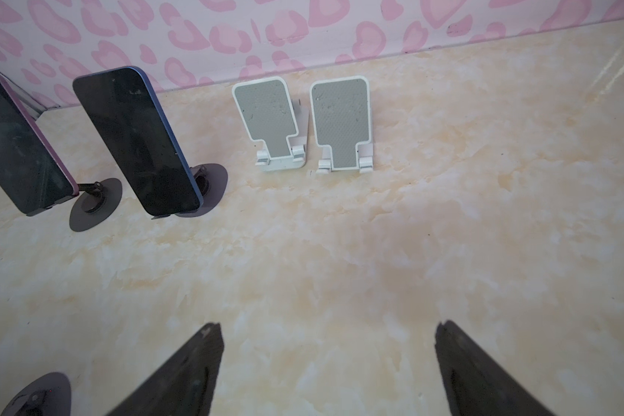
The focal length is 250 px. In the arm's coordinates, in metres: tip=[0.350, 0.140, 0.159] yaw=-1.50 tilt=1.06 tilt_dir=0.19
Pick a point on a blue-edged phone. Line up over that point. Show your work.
Blue-edged phone: at (117, 96)
Spot straight below the gripper: (360, 354)
Gap right in the picture ~ -0.200 m
Gap up in the picture ~ 0.194 m
Picture right, in the arm's axes = (cos(yaw), sin(yaw)) = (cos(-1.50), sin(-1.50)) = (0.071, -0.997)
Picture up, in the arm's axes = (-sin(yaw), cos(yaw)) = (0.997, 0.071)
Move = gap right * picture right + gap up * picture up = -0.200 * (0.071, -0.997) + 0.194 * (0.997, 0.071) = (0.179, 0.213) m
New position = tip + move = (0.350, 0.140) + (0.179, 0.213) = (0.529, 0.353) m
Distance to move = sqrt(0.179**2 + 0.213**2) = 0.278 m
Lined up before moving (within 0.02 m)? 0.278 >= 0.02, so no
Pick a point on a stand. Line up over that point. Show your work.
Stand: at (97, 203)
Spot straight below the gripper: (360, 354)
Gap right in the picture ~ -0.373 m
Gap up in the picture ~ 0.185 m
Picture right, in the arm's axes = (cos(yaw), sin(yaw)) = (cos(-1.50), sin(-1.50)) = (0.071, -0.997)
Picture up, in the arm's axes = (-sin(yaw), cos(yaw)) = (0.997, 0.071)
Move = gap right * picture right + gap up * picture up = -0.373 * (0.071, -0.997) + 0.185 * (0.997, 0.071) = (0.158, 0.385) m
New position = tip + move = (0.350, 0.140) + (0.158, 0.385) = (0.508, 0.525) m
Distance to move = sqrt(0.158**2 + 0.385**2) = 0.416 m
Lined up before moving (within 0.02 m)? 0.416 >= 0.02, so no
